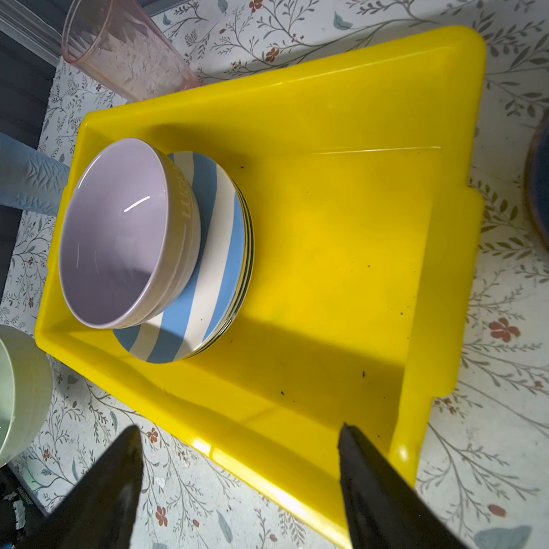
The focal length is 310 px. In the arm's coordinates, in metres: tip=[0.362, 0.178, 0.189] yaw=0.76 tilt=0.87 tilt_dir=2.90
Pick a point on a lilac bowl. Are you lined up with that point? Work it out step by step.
Lilac bowl: at (131, 222)
Where the gripper would land if lowered vertically: (359, 384)
Offset right in the picture ≈ -0.202 m
Offset up in the picture ≈ 0.145 m
Picture right, in the arm's axes = (cos(yaw), sin(yaw)) = (cos(0.76), sin(0.76)) = (0.725, 0.689)
Picture up, in the arm's axes = (-sin(yaw), cos(yaw)) = (-0.689, 0.725)
Move = offset right × picture right + offset up × picture up = -0.202 × (0.725, 0.689) + 0.145 × (-0.689, 0.725) = (-0.246, -0.034) m
New position = tip + move = (0.362, 0.178) + (-0.246, -0.034) = (0.116, 0.144) m
Distance to move = √((-0.246)² + (-0.034)²) = 0.248 m
Lined up (within 0.02 m)? 0.248 ≥ 0.02, so no
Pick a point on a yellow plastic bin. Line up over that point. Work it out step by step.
Yellow plastic bin: at (339, 138)
Where the gripper would land if lowered vertically: (359, 384)
Offset right in the picture ≈ 0.006 m (measured in the arm's xy plane; from this camera angle, the point appears left of the landing spot)
Offset up in the picture ≈ 0.182 m
Picture right, in the arm's axes = (cos(yaw), sin(yaw)) = (cos(0.76), sin(0.76)) = (0.725, 0.689)
Picture up, in the arm's axes = (-sin(yaw), cos(yaw)) = (-0.689, 0.725)
Move = offset right × picture right + offset up × picture up = 0.006 × (0.725, 0.689) + 0.182 × (-0.689, 0.725) = (-0.121, 0.136) m
New position = tip + move = (0.362, 0.178) + (-0.121, 0.136) = (0.241, 0.314) m
Distance to move = √((-0.121)² + 0.136²) = 0.182 m
Lined up to begin with (within 0.02 m)? 0.182 ≥ 0.02, so no
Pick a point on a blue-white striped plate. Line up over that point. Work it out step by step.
Blue-white striped plate: at (186, 328)
Where the gripper would land if lowered vertically: (359, 384)
Offset right in the picture ≈ -0.141 m
Offset up in the picture ≈ 0.042 m
Picture right, in the arm's axes = (cos(yaw), sin(yaw)) = (cos(0.76), sin(0.76)) = (0.725, 0.689)
Picture up, in the arm's axes = (-sin(yaw), cos(yaw)) = (-0.689, 0.725)
Move = offset right × picture right + offset up × picture up = -0.141 × (0.725, 0.689) + 0.042 × (-0.689, 0.725) = (-0.131, -0.067) m
New position = tip + move = (0.362, 0.178) + (-0.131, -0.067) = (0.231, 0.111) m
Distance to move = √((-0.131)² + (-0.067)²) = 0.147 m
Lined up to begin with (within 0.02 m)? 0.147 ≥ 0.02, so no
